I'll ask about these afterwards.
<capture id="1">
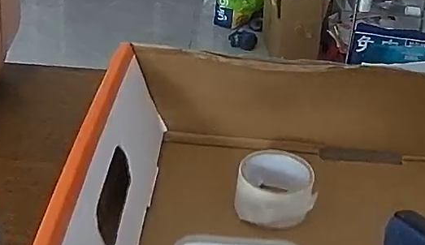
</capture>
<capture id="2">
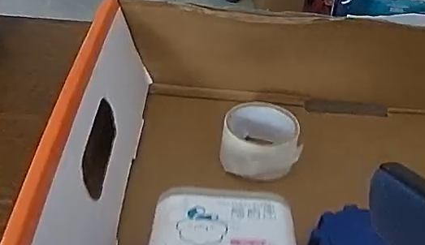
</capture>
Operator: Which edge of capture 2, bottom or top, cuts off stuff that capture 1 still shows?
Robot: Top.
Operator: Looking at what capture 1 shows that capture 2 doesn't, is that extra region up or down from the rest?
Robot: Up.
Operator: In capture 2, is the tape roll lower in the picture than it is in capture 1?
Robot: No.
